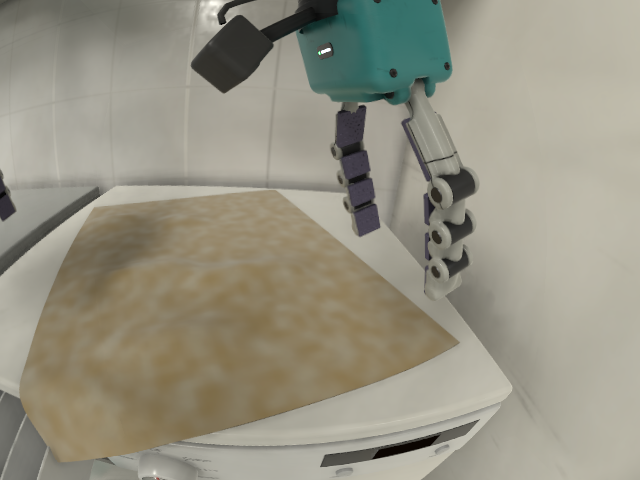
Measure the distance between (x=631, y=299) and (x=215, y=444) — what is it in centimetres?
38.6

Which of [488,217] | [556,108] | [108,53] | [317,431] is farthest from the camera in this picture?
[108,53]

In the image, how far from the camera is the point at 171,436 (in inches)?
5.41

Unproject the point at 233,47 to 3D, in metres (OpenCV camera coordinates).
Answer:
(-0.033, -0.073, 0.089)

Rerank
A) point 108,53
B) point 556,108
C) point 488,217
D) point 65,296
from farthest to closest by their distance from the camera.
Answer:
point 108,53 > point 488,217 > point 556,108 > point 65,296

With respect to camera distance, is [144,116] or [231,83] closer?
[231,83]

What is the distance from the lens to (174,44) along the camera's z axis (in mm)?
478

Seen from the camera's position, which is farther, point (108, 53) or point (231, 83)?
point (108, 53)

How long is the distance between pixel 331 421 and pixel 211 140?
0.60m

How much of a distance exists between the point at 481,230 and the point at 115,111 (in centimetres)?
80.0

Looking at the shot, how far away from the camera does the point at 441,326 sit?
0.891ft

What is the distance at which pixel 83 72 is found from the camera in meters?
0.45

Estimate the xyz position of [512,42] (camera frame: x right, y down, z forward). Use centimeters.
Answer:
(28.8, -29.6, 29.2)

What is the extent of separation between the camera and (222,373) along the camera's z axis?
19.4 cm

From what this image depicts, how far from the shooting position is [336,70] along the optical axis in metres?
0.13

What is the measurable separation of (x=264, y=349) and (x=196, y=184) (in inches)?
20.80

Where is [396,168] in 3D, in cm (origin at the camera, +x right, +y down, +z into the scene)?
(19.3, -18.0, 69.5)

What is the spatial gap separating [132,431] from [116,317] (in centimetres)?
12.3

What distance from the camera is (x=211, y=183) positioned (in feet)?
2.10

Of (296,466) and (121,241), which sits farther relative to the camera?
(121,241)

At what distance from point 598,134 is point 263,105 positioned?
1.982ft

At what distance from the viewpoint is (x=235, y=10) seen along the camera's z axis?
0.47 m

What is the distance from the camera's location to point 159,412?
0.492 feet
